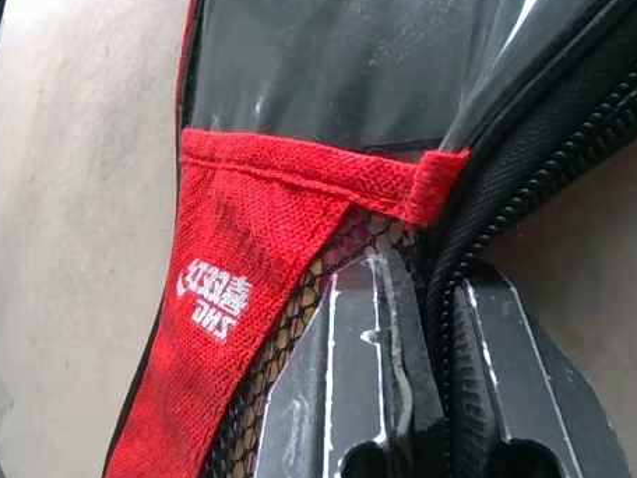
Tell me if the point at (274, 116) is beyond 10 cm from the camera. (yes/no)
Yes
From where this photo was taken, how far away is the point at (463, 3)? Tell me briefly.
Depth: 9.8 cm.
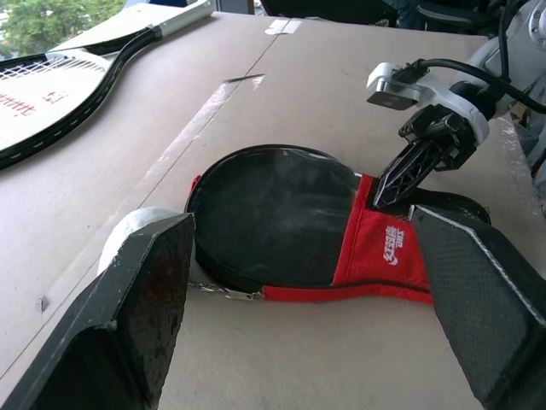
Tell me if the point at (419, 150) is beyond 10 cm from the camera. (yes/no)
Yes
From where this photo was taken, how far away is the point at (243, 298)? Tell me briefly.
Depth: 26.0 cm.
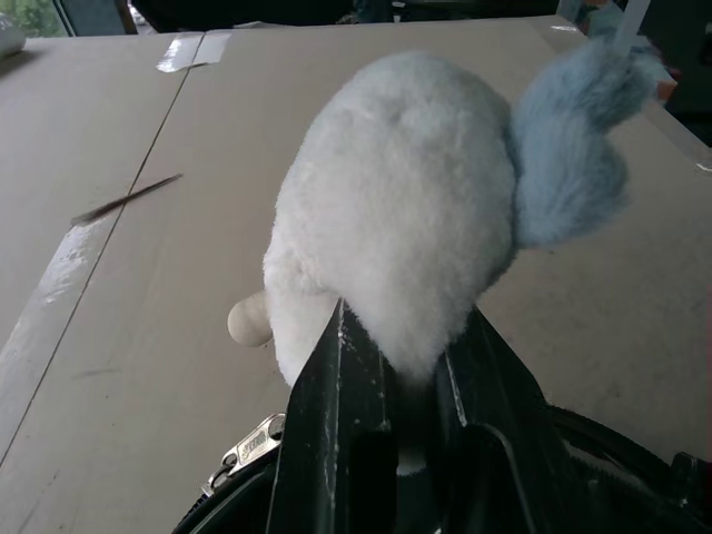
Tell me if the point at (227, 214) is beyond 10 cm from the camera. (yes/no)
Yes
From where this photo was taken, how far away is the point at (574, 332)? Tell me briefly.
Depth: 18.3 cm.
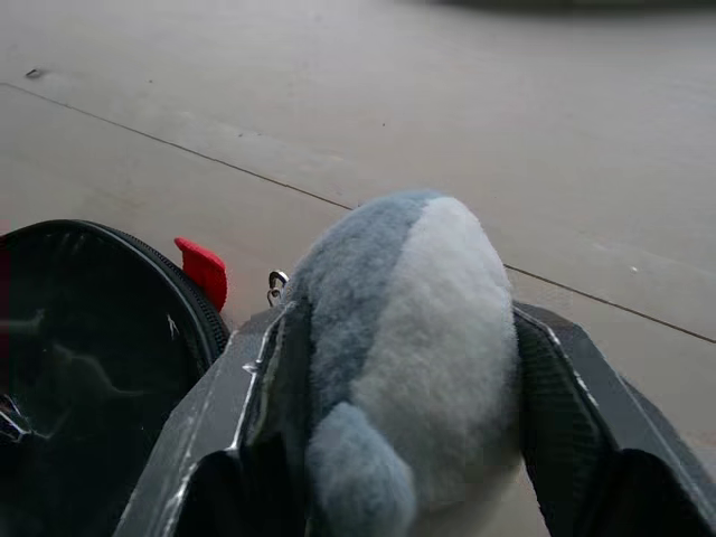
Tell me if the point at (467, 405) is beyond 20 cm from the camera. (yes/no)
No
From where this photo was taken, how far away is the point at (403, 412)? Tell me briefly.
Depth: 6.9 cm.
